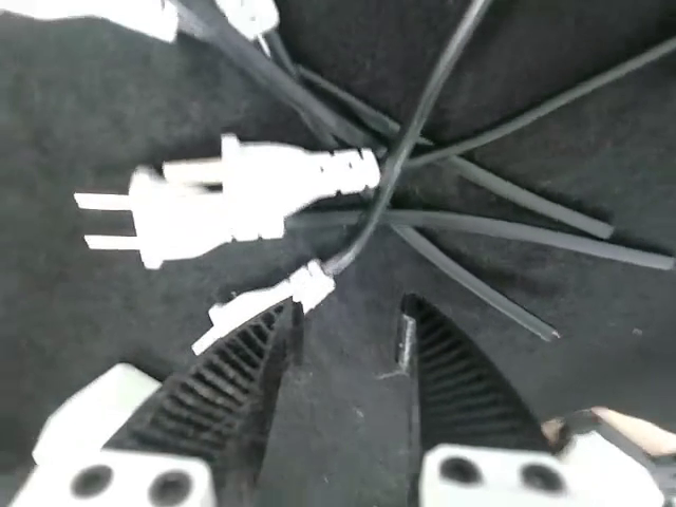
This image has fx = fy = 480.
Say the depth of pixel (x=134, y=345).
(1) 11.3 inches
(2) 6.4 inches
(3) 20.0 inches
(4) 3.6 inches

2

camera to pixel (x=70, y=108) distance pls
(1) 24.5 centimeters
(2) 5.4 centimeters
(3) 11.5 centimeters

3

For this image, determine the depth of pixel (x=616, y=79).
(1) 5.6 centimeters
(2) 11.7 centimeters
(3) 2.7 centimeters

2

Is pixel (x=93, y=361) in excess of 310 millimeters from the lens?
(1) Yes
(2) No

2

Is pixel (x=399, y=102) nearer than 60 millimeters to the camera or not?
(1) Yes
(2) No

2

